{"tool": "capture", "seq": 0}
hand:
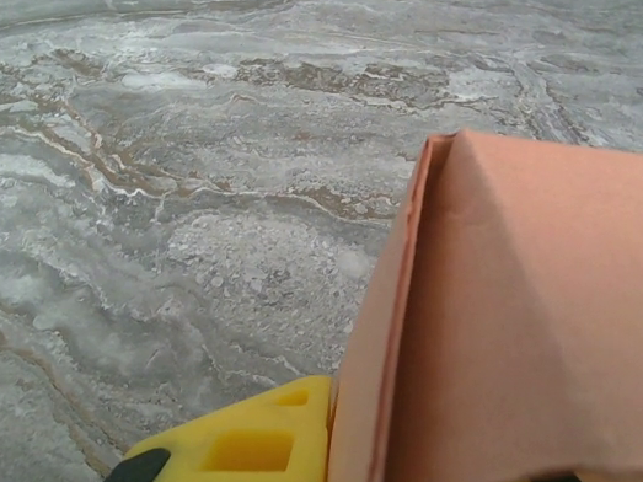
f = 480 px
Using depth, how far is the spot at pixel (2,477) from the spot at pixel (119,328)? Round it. Roughly 2in
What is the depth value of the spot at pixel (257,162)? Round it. Roughly 8in
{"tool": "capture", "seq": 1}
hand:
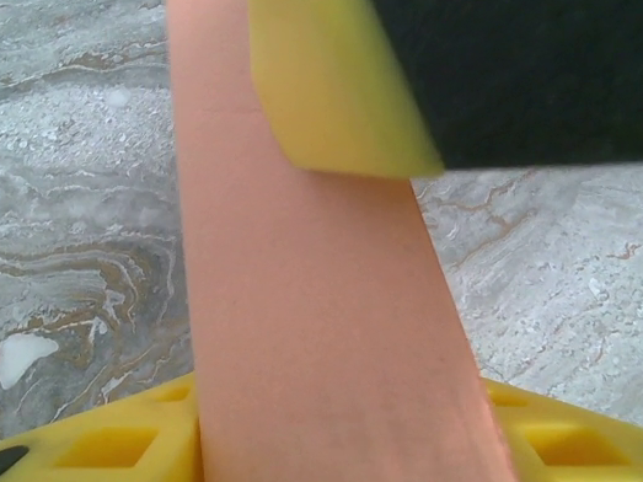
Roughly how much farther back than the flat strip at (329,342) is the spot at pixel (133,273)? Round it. Roughly 5in
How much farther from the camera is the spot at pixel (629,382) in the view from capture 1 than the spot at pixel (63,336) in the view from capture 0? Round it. 1in
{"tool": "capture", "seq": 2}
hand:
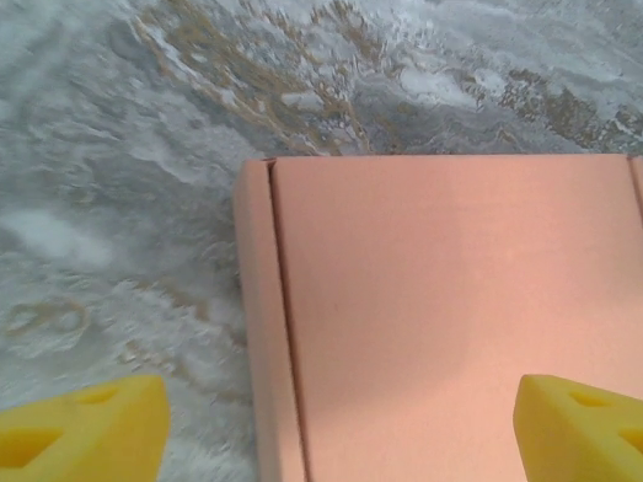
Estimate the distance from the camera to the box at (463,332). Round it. Roughly 6in
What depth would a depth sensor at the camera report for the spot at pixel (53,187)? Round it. Roughly 6in
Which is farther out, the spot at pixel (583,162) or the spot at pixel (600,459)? The spot at pixel (583,162)
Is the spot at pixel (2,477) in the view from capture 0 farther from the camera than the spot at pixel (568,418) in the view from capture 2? Yes
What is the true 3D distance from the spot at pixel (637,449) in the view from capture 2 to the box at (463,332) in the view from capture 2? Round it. Roughly 3in
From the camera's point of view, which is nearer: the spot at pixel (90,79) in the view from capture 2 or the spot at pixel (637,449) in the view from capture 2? The spot at pixel (637,449) in the view from capture 2
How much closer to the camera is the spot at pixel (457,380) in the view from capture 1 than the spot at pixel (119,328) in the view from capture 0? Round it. 3in
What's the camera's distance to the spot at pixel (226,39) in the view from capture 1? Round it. Roughly 3in
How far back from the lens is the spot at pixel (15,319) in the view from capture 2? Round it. Roughly 6in
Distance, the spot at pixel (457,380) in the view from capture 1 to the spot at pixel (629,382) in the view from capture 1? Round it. Roughly 6in
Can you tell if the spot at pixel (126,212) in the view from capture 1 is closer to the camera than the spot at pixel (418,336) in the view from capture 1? No
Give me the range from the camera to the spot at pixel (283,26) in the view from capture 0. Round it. Roughly 11in
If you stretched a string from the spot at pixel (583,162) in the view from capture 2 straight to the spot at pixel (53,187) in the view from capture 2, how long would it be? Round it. Roughly 7in
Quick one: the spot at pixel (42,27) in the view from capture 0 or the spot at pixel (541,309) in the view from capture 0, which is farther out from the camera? The spot at pixel (42,27) in the view from capture 0
